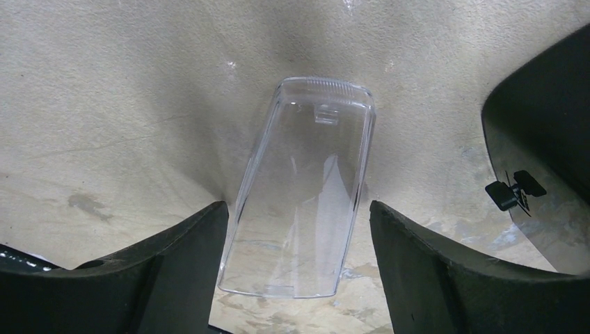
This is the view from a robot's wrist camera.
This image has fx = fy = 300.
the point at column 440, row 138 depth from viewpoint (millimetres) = 131
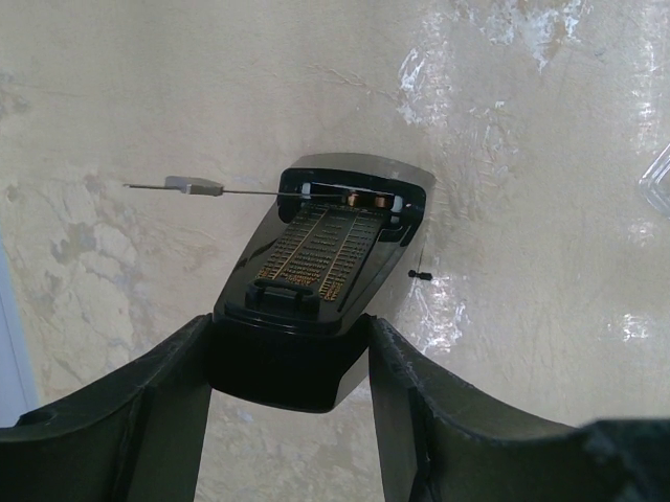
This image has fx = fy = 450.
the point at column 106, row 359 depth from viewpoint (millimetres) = 377
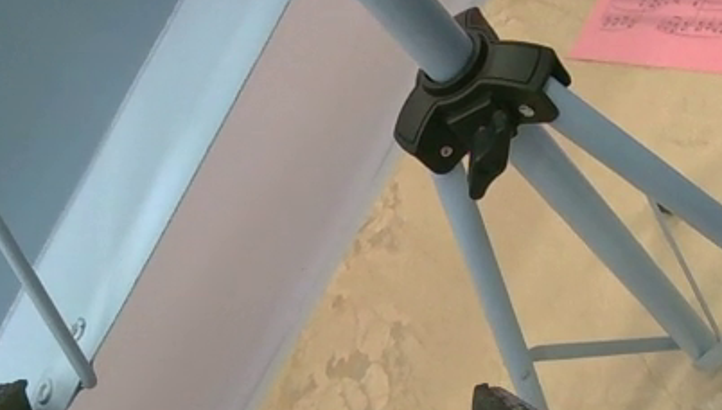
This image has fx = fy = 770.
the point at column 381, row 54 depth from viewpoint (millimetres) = 773
